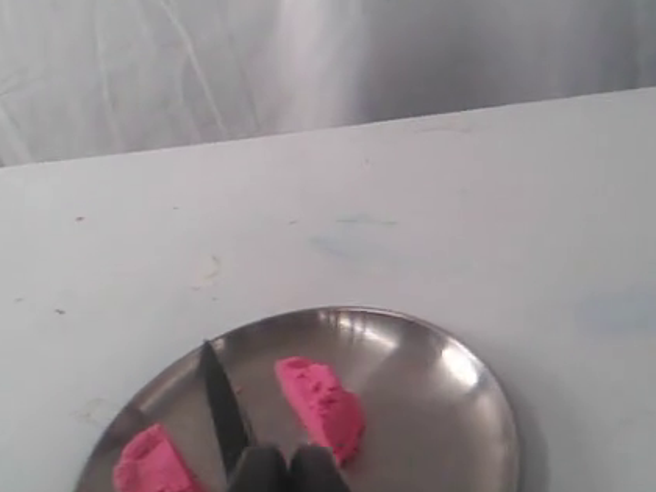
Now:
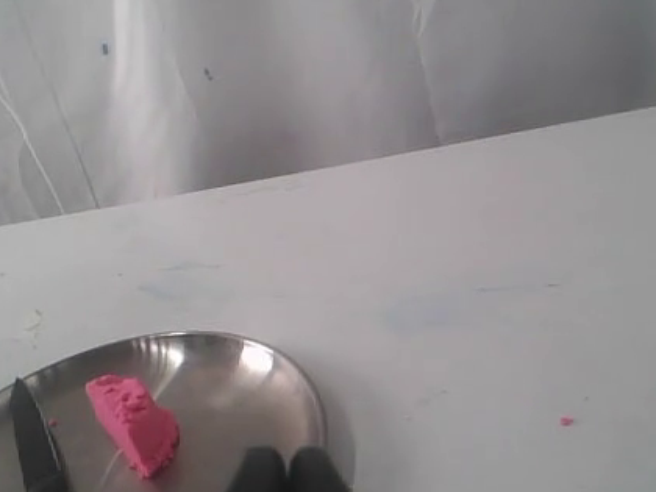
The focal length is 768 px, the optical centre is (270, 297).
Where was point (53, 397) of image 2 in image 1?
[240, 362]
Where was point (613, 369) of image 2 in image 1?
out of view
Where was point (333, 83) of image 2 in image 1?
[525, 7]
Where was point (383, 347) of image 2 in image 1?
[578, 348]
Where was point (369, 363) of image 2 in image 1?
[562, 365]
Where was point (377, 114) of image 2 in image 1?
[571, 42]
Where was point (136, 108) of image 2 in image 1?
[305, 28]
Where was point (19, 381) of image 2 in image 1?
[207, 345]
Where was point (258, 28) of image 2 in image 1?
out of view
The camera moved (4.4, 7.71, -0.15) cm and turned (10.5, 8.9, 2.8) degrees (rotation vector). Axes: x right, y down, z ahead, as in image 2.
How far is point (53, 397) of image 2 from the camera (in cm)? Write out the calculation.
Same point in image 1: (240, 362)
Lens distortion: small
With the camera's turn undone = (240, 362) rotated by (-10.5, -8.9, -2.8) degrees = (122, 515)
Shift in y = 515 - 397 = 118 px
Pixels from centre = 515 - 297 = 218 px
Depth = (focal length * move down - pixels from centre * move ahead) / shift = (768 * 7.71 - 218 * (-0.15)) / 118 = (5921.28 - (-32.7)) / 118 = 5953.98 / 118 = 50.5 cm
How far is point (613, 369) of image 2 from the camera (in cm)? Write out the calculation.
Same point in image 1: out of view, so can't triangulate
Depth ~ 40.1 cm
